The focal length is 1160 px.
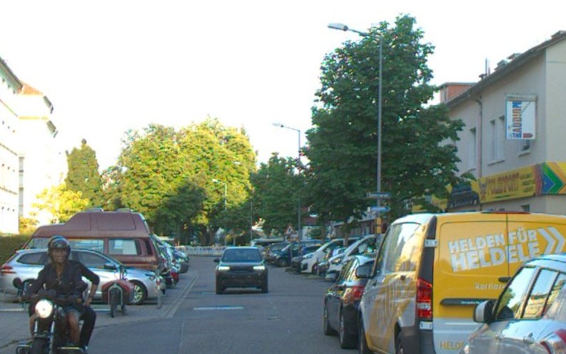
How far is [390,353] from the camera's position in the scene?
13.7 meters

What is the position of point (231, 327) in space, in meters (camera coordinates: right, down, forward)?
(-1.00, 2.75, 22.25)

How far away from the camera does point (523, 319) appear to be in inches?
312

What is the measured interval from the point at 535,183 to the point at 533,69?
3899mm

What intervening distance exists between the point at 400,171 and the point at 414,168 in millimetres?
674

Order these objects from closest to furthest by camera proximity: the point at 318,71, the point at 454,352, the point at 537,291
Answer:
the point at 537,291
the point at 454,352
the point at 318,71

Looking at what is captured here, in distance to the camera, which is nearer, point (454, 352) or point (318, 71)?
point (454, 352)

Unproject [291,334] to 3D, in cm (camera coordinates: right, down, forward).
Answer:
(15, 265, 2033)

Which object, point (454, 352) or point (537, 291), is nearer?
point (537, 291)

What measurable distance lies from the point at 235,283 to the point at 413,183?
26.8ft

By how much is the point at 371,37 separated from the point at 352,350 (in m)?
23.9

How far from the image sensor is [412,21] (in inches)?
1722

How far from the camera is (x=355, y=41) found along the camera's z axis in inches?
1704

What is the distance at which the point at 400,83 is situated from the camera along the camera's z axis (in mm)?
41442

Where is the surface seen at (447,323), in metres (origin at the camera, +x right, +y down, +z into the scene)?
(1.61, 1.36, 11.31)

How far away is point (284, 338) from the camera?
19.5 metres

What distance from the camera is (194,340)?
19.1 m

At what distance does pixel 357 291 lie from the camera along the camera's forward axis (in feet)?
58.0

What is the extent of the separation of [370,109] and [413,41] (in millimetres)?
3728

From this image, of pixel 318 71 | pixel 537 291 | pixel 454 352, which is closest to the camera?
pixel 537 291

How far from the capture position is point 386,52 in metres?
42.9

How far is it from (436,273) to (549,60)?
2994cm
